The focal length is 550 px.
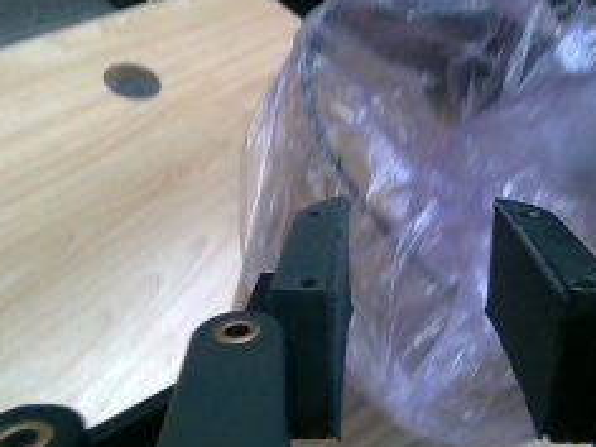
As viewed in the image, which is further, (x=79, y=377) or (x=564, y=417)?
(x=79, y=377)

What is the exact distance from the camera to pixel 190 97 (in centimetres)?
53.6

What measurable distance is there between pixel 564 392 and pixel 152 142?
45.5cm

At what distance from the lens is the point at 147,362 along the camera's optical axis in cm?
37.2

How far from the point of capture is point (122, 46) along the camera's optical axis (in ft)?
1.812

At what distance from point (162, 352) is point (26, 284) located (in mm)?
98

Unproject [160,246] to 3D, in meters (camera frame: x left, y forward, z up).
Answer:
(0.100, 0.427, -0.017)

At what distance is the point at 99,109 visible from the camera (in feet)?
1.621

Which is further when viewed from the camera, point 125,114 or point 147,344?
point 125,114

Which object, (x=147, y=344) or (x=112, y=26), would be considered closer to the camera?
(x=147, y=344)

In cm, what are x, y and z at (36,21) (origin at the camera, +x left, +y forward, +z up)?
(66.9, 151.4, 52.6)

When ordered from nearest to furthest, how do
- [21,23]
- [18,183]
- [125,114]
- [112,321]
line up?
[112,321] < [18,183] < [125,114] < [21,23]

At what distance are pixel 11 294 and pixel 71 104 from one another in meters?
0.183

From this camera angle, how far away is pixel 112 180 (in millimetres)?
453

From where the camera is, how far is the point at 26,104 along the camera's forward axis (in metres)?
0.474

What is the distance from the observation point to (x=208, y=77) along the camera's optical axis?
22.06 inches

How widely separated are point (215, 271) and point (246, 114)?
184mm

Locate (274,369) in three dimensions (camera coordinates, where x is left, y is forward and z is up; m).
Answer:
(0.002, 0.064, -0.017)

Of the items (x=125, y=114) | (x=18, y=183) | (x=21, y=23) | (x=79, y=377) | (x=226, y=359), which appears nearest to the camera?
(x=226, y=359)

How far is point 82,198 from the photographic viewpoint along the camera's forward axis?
17.09 inches

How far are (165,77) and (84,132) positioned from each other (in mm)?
107

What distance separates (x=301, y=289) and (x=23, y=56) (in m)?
0.515

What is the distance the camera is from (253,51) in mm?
610
